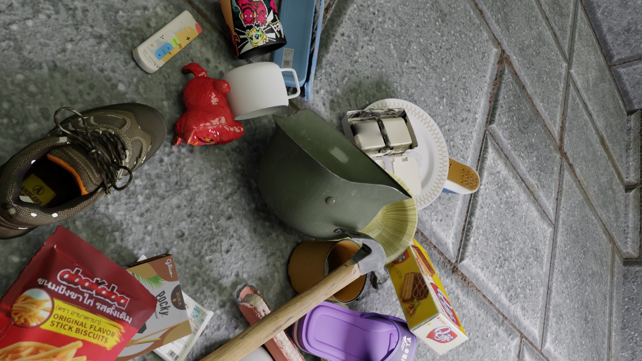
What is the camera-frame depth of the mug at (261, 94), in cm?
70.5
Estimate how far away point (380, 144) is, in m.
0.88
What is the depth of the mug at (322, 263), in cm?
76.9
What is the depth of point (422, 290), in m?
0.84
